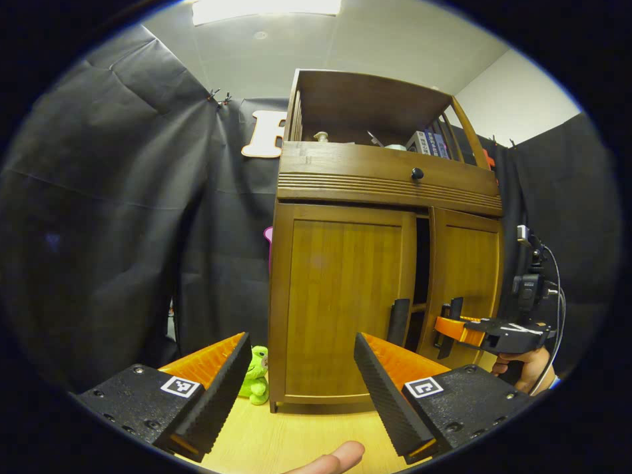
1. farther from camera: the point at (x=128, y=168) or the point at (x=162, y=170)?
From the camera's viewpoint, the farther of the point at (x=128, y=168) and the point at (x=162, y=170) is the point at (x=162, y=170).
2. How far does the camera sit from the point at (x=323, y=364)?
The scene depth at the point at (x=323, y=364) is 353 mm.
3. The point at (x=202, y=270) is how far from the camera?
The point at (x=202, y=270) lies at roughly 684 mm from the camera.
